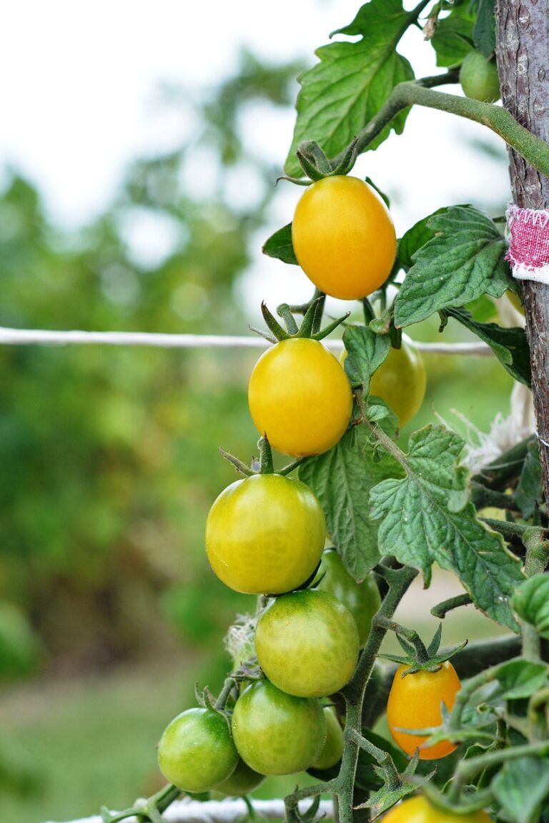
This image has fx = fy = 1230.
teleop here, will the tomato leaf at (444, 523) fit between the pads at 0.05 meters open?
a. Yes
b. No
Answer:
a.
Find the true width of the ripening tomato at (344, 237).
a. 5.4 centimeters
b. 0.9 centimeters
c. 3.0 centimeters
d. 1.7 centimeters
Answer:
c.
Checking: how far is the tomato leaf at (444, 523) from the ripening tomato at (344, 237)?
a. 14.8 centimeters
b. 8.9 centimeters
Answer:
b.
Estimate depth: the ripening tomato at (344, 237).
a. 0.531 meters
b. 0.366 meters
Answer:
b.
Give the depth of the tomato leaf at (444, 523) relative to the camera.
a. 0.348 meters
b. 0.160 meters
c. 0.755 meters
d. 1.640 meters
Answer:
a.
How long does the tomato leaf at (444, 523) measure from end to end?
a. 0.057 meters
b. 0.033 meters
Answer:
a.
